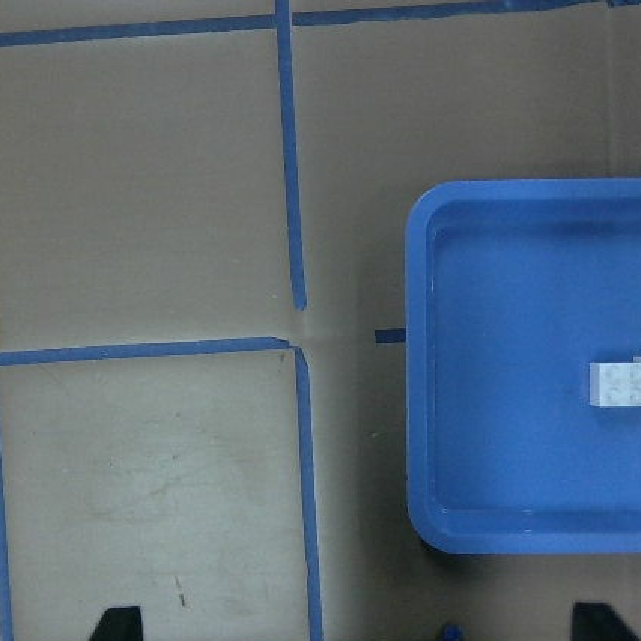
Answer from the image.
In the photo, the block at [614, 382] is found to the right of the gripper.
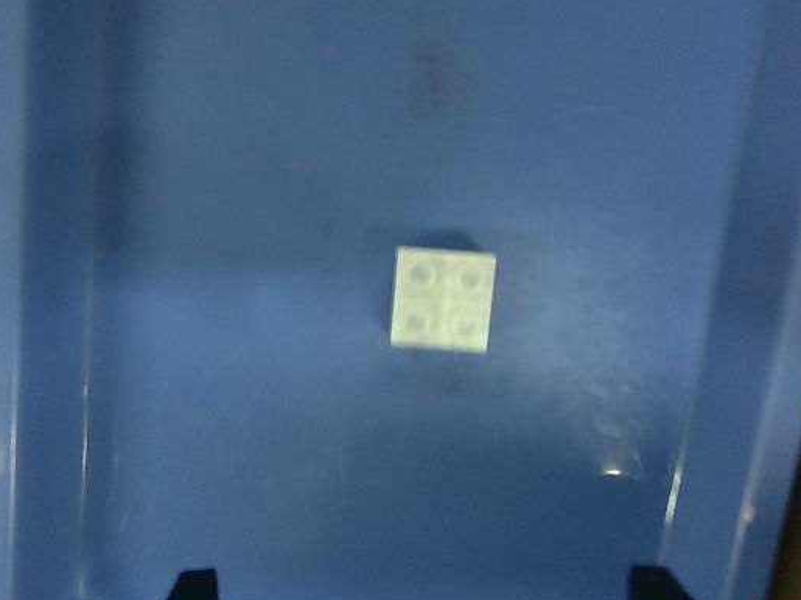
In the photo, the blue tray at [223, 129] is found to the left of the gripper.
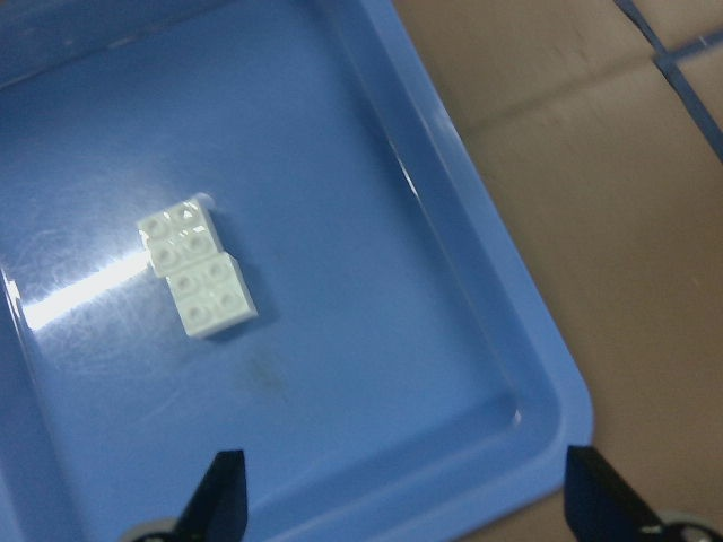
In the photo, the block at [209, 290] is found to the left of the gripper.
